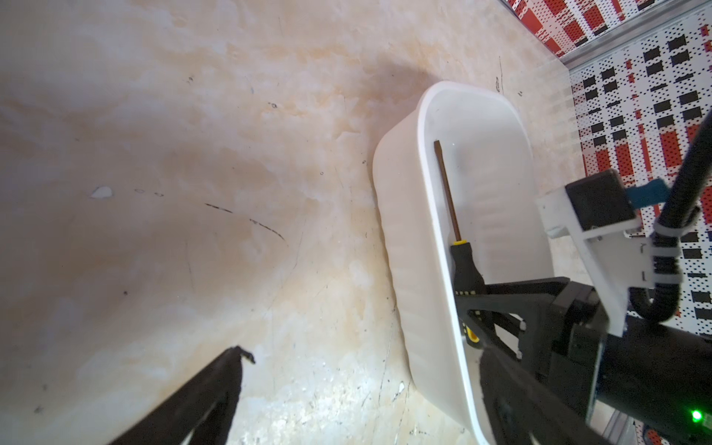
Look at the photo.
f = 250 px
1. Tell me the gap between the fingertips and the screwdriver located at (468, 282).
17.5 cm
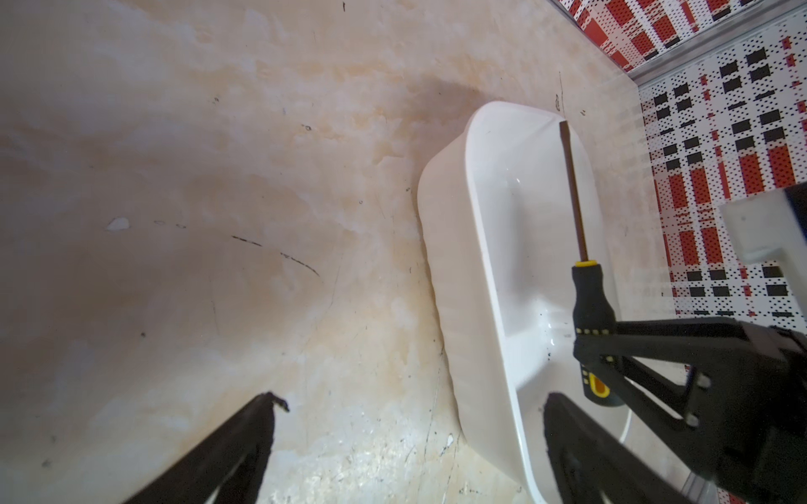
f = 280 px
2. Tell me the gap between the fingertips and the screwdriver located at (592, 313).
16.9 cm
